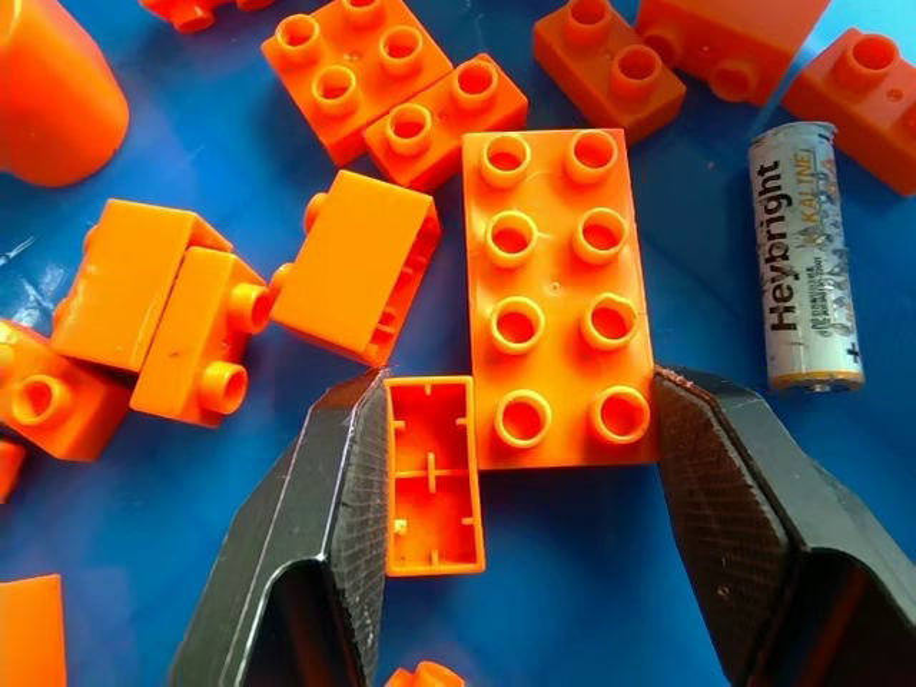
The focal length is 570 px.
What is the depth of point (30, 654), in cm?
9.4
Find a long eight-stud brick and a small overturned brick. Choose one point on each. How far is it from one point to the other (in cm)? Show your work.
Long eight-stud brick: pixel (557, 295), depth ≈ 9.9 cm
Small overturned brick: pixel (431, 473), depth ≈ 9.4 cm
Difference in the image plane ≈ 3.7 cm
Depth difference = 9.9 - 9.4 = 0.5 cm
Straight-line distance = √(difference in the image plane² + depth difference²) = √(3.7² + 0.5²) = 3.7 cm
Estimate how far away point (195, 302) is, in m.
0.10
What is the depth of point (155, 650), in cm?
9.7
